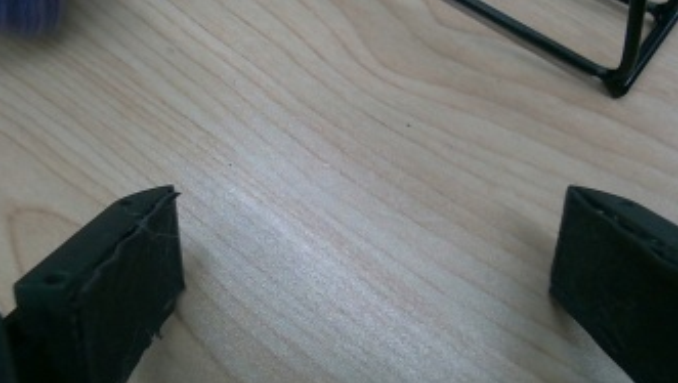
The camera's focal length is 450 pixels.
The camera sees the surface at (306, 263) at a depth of 103 millimeters.
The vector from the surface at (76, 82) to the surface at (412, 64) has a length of 96 millimeters.
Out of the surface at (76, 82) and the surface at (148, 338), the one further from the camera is the surface at (76, 82).
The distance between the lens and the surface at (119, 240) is 67 millimeters.
